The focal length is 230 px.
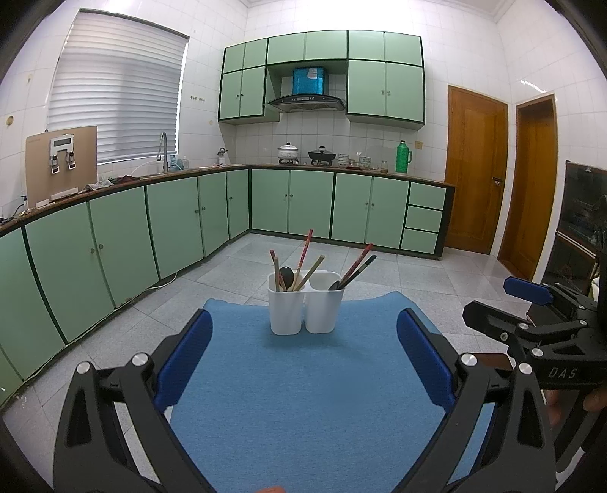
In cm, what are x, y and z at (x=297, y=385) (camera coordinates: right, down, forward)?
(-1.4, 23.7, 35.6)

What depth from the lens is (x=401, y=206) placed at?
6.824 feet

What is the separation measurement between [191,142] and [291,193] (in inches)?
49.39

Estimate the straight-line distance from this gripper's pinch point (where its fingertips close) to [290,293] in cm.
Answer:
29.7

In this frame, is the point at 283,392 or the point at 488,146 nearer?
the point at 283,392

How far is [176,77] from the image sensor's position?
62.72 inches

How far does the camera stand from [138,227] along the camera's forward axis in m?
1.20

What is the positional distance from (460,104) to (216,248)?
316.4cm

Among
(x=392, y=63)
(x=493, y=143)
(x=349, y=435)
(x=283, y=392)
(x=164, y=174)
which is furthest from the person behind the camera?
(x=493, y=143)

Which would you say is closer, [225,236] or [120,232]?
[120,232]

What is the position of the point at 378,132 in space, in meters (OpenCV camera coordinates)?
(0.845, -1.348, 2.372)

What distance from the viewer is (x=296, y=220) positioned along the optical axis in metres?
2.48

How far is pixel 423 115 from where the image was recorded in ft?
5.84

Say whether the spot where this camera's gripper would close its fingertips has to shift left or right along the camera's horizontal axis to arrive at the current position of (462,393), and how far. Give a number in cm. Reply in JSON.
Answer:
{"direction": "right", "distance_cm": 5.2}

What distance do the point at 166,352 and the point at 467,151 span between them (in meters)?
3.08

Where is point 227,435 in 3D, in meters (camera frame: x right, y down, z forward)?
(-0.115, 0.277, 0.248)

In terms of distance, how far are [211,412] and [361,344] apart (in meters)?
0.33

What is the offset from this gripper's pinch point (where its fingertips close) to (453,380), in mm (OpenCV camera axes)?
(56, 14, -67)

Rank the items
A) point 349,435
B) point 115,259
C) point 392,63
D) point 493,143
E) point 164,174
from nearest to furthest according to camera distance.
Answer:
point 349,435, point 115,259, point 164,174, point 392,63, point 493,143

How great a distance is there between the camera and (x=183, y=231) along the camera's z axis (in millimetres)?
1591

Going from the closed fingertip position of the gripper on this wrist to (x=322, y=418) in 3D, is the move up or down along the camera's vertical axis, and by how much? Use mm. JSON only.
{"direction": "down", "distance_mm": 230}

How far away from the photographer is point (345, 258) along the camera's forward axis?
6.924 ft

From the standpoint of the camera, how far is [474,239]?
243.8cm

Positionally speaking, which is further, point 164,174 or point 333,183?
point 333,183

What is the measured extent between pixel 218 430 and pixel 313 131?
289.1 cm

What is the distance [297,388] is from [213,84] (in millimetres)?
3036

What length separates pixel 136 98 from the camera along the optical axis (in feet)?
4.17
